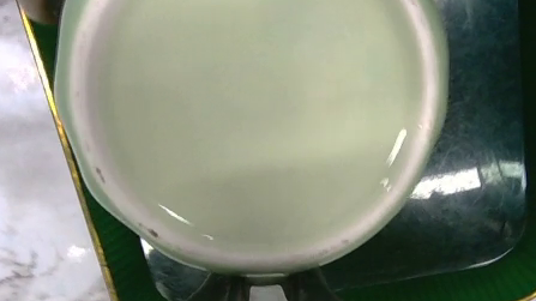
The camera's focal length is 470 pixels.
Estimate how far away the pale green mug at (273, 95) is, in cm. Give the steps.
Real size: about 8.1 cm
Endpoints: (54, 95), (446, 95)
Apparent size = 446 - 54 = 392 px
Distance from the camera = focal length * real size / apparent size = 470 * 8.1 / 392 = 9.7 cm
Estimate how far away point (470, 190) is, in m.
0.193
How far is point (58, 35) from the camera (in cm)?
16.1
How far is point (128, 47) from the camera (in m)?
0.091
